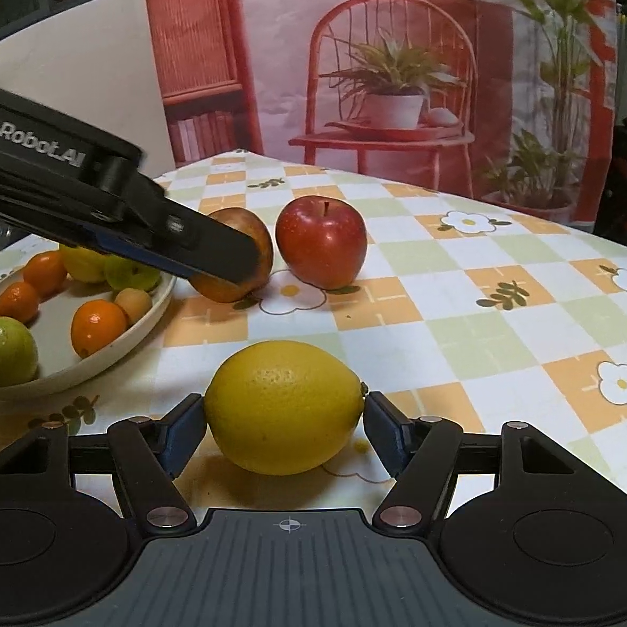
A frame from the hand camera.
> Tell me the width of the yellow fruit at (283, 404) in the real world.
Close to 5.0 centimeters.
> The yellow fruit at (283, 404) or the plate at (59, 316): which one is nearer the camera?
I'd say the yellow fruit.
